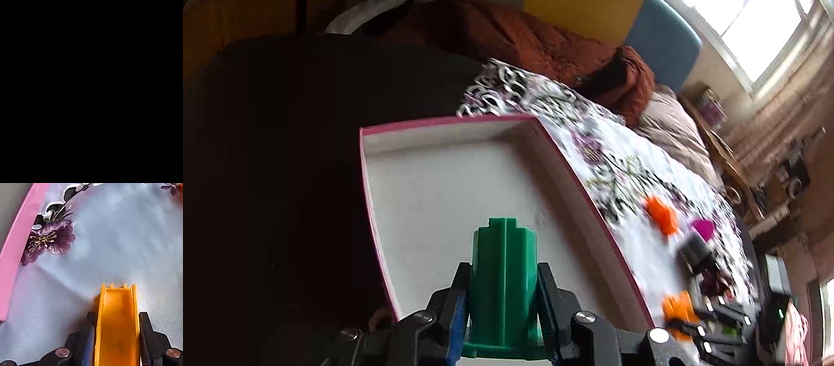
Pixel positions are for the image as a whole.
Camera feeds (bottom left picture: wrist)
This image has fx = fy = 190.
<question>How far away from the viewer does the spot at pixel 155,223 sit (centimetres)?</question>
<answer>About 15.2 cm from the camera.</answer>
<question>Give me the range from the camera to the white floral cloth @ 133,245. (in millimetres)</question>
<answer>Roughly 147 mm from the viewpoint.</answer>
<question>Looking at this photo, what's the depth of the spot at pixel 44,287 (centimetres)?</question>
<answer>It's roughly 14.4 cm from the lens.</answer>
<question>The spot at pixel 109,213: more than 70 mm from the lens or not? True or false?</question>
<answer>True.</answer>
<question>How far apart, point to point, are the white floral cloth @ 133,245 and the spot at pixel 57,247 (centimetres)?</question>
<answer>Approximately 6.4 cm.</answer>
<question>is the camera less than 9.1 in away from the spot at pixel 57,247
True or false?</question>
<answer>True.</answer>
